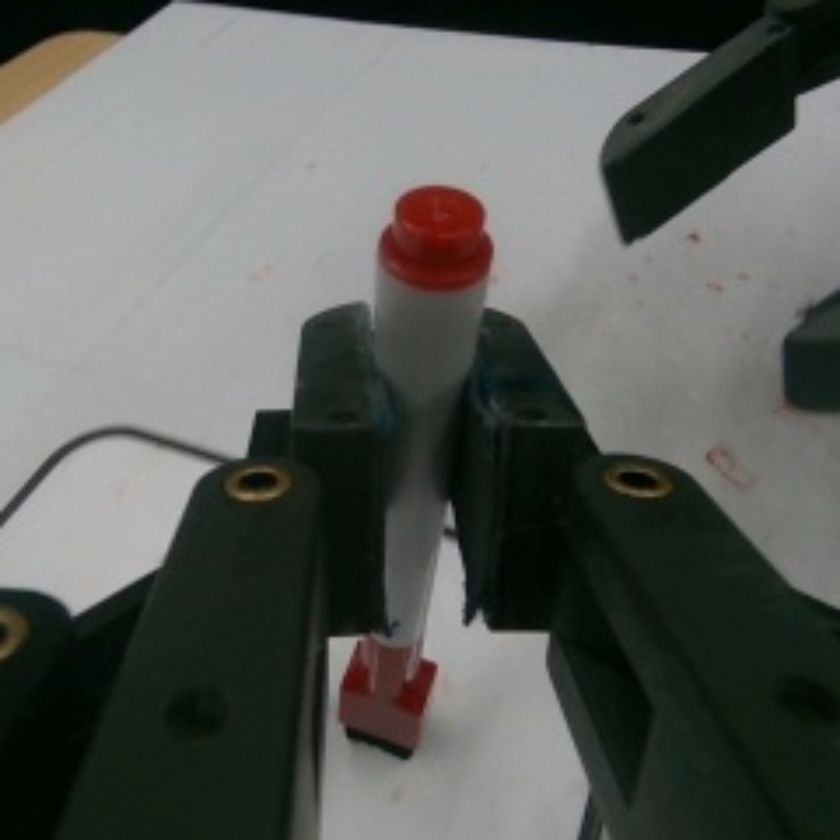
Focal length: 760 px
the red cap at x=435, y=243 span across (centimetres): 1.2
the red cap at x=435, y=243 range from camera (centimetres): 8.0
